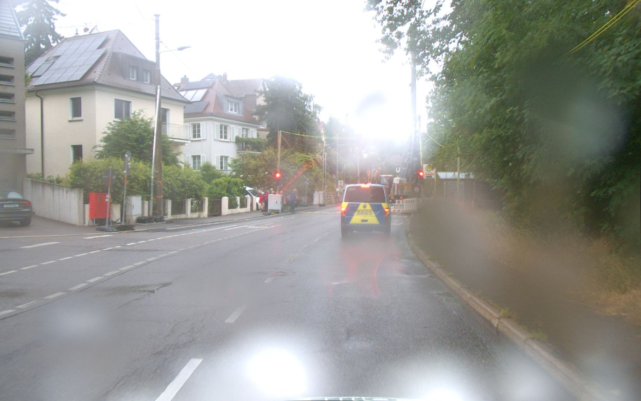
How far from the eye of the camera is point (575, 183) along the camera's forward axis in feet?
38.2

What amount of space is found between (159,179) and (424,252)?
53.2ft

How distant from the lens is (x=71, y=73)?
3722cm

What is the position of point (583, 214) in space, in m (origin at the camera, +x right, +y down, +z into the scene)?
(5.57, 0.35, 11.65)

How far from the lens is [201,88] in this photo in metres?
57.3

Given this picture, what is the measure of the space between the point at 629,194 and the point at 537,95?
81.0 inches

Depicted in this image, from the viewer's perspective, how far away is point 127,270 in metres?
10.7

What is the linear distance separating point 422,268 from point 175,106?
34258 millimetres

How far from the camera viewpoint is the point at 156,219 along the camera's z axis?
2461 centimetres

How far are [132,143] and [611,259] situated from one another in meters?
27.4

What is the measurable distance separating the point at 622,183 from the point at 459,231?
28.9 feet

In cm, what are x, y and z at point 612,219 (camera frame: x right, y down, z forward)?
(631, 47, 1186)

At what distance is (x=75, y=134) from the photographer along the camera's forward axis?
3600cm

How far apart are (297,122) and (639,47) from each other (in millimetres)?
58842

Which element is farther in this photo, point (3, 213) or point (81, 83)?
point (81, 83)

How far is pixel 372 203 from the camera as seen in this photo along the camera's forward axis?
64.2ft

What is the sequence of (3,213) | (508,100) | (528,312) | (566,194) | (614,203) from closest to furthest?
(528,312)
(508,100)
(614,203)
(566,194)
(3,213)

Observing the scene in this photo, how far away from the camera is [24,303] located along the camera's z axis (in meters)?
7.73

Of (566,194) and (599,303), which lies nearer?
(599,303)

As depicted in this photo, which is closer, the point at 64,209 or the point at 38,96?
the point at 64,209

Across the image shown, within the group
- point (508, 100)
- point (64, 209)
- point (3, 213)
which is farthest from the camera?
point (64, 209)

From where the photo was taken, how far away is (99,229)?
19866 mm

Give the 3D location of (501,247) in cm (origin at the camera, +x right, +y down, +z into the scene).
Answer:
(388, 105, 1189)
